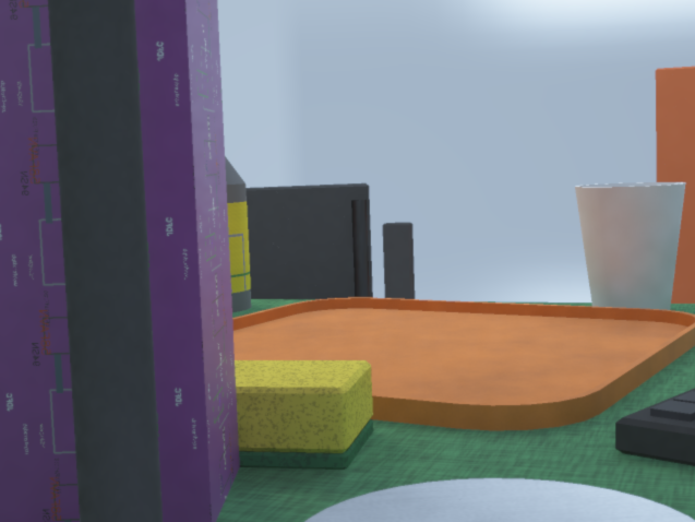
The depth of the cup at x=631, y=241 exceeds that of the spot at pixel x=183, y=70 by 39.8 cm.
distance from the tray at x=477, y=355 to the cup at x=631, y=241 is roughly 18.1 cm
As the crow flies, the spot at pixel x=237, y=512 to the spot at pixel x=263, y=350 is 28.7 cm.
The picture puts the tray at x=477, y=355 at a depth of 60.2 cm.
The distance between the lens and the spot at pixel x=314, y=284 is 201.5 cm.
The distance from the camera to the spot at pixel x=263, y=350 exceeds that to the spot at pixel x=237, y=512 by 28.5 cm.
